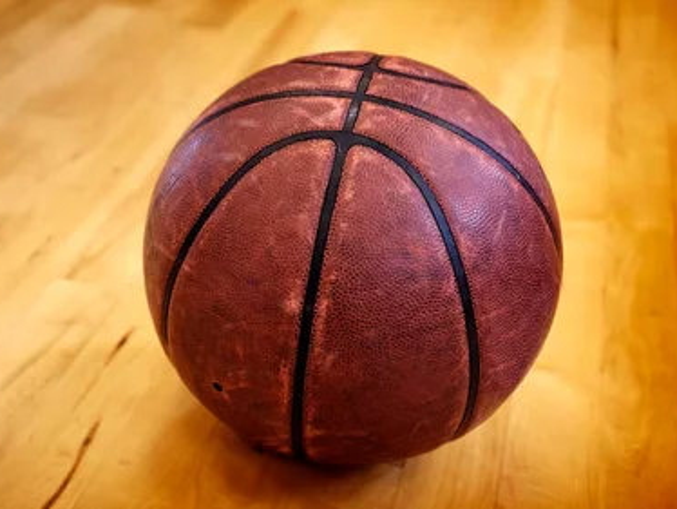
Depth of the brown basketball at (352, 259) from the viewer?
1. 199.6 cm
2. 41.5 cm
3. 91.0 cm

3

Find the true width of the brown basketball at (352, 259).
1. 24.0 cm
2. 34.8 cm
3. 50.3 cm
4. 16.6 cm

1

